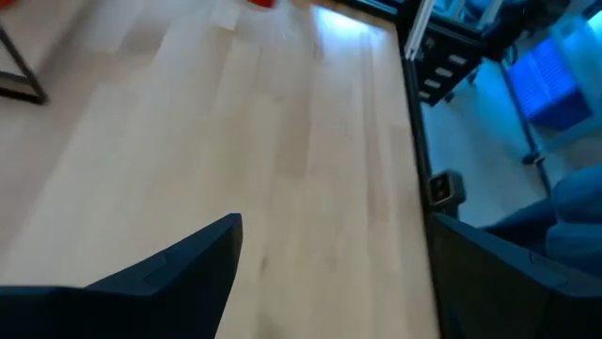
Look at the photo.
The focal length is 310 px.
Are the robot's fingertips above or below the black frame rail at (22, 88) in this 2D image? The robot's fingertips appear below the black frame rail at (22, 88) in the 2D image.
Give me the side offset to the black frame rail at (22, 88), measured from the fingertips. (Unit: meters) Measured left/right from the fingertips, the black frame rail at (22, 88) sits 0.320 m left.
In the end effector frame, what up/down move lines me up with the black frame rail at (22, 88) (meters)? Viewed through the wrist-mounted camera, the black frame rail at (22, 88) is displaced vertically from the gripper's boresight by 0.029 m up.
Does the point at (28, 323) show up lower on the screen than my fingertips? Yes.
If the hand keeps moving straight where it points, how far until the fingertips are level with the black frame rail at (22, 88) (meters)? Depth-wise, along the approach, the black frame rail at (22, 88) lies in front of the fingers by 0.244 m.
